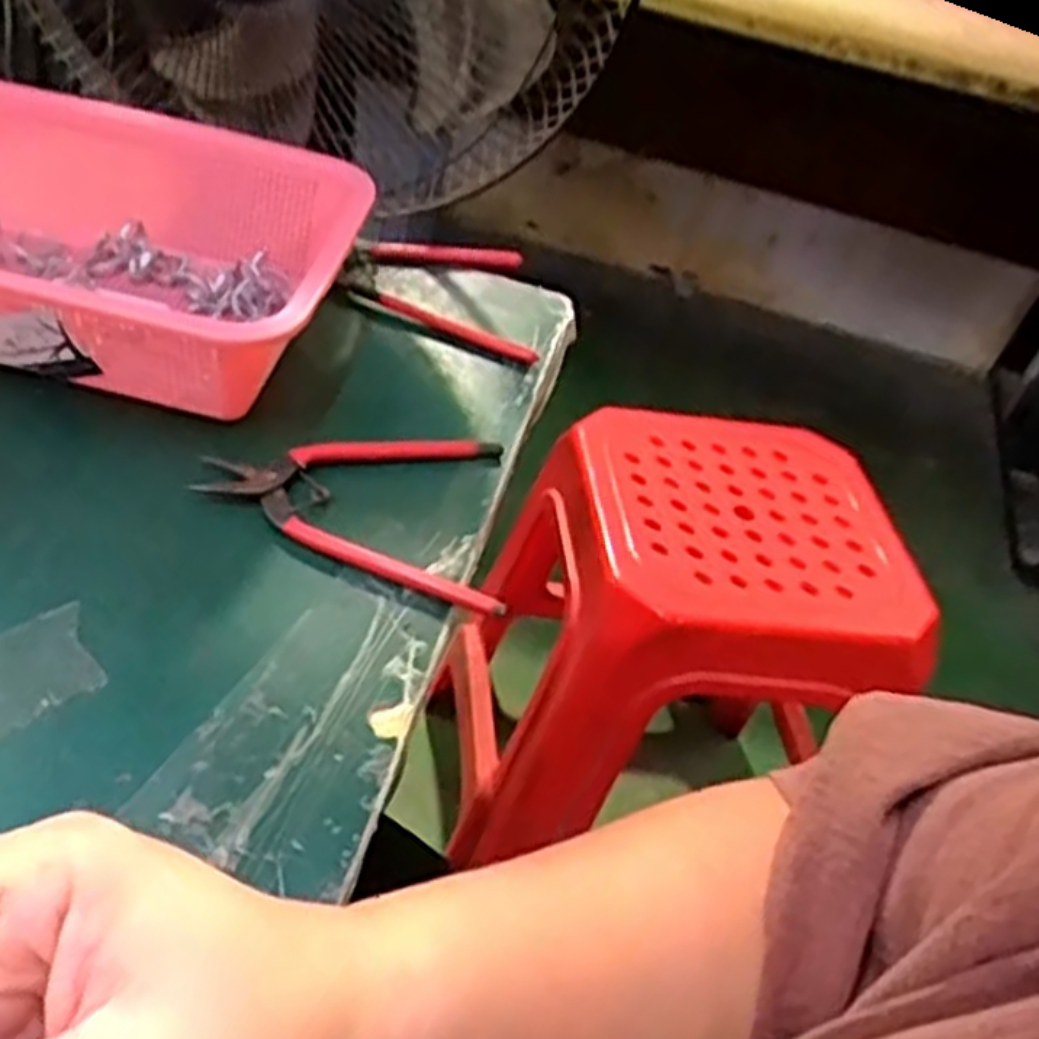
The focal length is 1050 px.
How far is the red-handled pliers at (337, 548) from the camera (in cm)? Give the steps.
Edges: (203, 458), (499, 458)
Real span across the line of sight: about 13.5 cm
Span in the image = 499 - 203 = 296 px
Distance = focal length * real span / span in the image = 1050 * 13.5 / 296 = 47.9 cm
